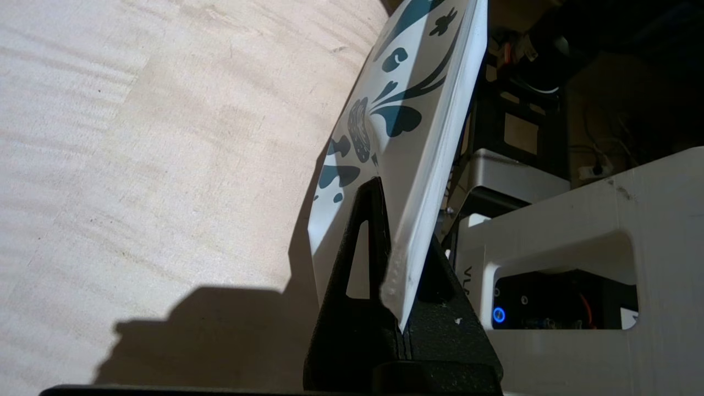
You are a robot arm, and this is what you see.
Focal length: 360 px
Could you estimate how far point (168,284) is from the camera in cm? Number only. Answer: 15.3
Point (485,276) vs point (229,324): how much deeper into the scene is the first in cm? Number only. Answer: 18.6
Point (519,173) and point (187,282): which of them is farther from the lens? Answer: point (519,173)
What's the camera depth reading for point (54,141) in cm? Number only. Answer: 15.4
